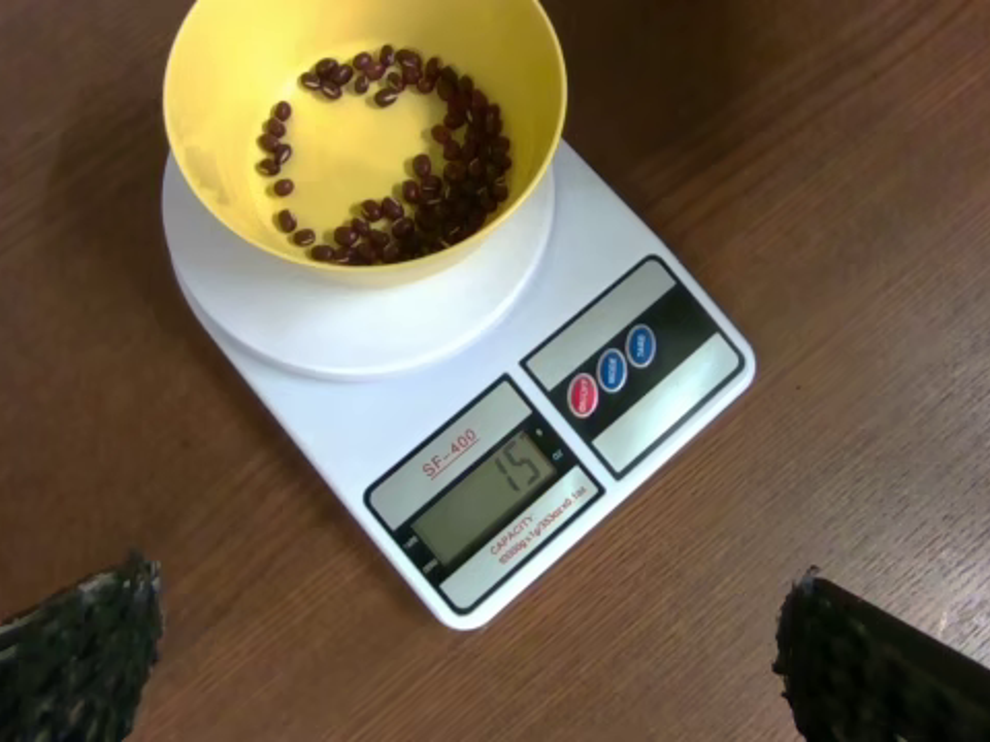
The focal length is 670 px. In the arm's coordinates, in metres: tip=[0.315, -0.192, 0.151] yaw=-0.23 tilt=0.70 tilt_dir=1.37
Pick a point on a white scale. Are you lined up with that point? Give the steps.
White scale: at (487, 392)
Spot straight below the gripper: (487, 569)
Offset right in the picture ≈ 0.000 m
Offset up in the picture ≈ 0.062 m
Picture right, in the arm's axes = (cos(yaw), sin(yaw)) = (cos(-0.23), sin(-0.23)) = (0.974, -0.228)
Picture up, in the arm's axes = (-sin(yaw), cos(yaw)) = (0.228, 0.974)
Move = offset right * picture right + offset up * picture up = 0.000 * (0.974, -0.228) + 0.062 * (0.228, 0.974) = (0.014, 0.060) m
New position = tip + move = (0.315, -0.192) + (0.014, 0.060) = (0.329, -0.132) m
Length of the move = sqrt(0.014^2 + 0.060^2) = 0.062 m
Lined up (within 0.02 m)? 0.062 >= 0.02, so no
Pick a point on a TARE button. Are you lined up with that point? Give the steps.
TARE button: at (642, 336)
Spot straight below the gripper: (487, 569)
Offset right in the picture ≈ 0.057 m
Offset up in the picture ≈ 0.083 m
Picture right, in the arm's axes = (cos(yaw), sin(yaw)) = (cos(-0.23), sin(-0.23)) = (0.974, -0.228)
Picture up, in the arm's axes = (-sin(yaw), cos(yaw)) = (0.228, 0.974)
Move = offset right * picture right + offset up * picture up = 0.057 * (0.974, -0.228) + 0.083 * (0.228, 0.974) = (0.074, 0.068) m
New position = tip + move = (0.315, -0.192) + (0.074, 0.068) = (0.389, -0.124) m
Length of the move = sqrt(0.074^2 + 0.068^2) = 0.100 m
Lined up (within 0.02 m)? 0.100 >= 0.02, so no
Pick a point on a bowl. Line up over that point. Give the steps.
Bowl: at (248, 42)
Spot straight below the gripper: (487, 569)
Offset right in the picture ≈ -0.079 m
Offset up in the picture ≈ 0.167 m
Picture right, in the arm's axes = (cos(yaw), sin(yaw)) = (cos(-0.23), sin(-0.23)) = (0.974, -0.228)
Picture up, in the arm's axes = (-sin(yaw), cos(yaw)) = (0.228, 0.974)
Move = offset right * picture right + offset up * picture up = -0.079 * (0.974, -0.228) + 0.167 * (0.228, 0.974) = (-0.039, 0.181) m
New position = tip + move = (0.315, -0.192) + (-0.039, 0.181) = (0.276, -0.011) m
Length of the move = sqrt((-0.039)^2 + 0.181^2) = 0.185 m
Lined up before moving (within 0.02 m)? 0.185 >= 0.02, so no
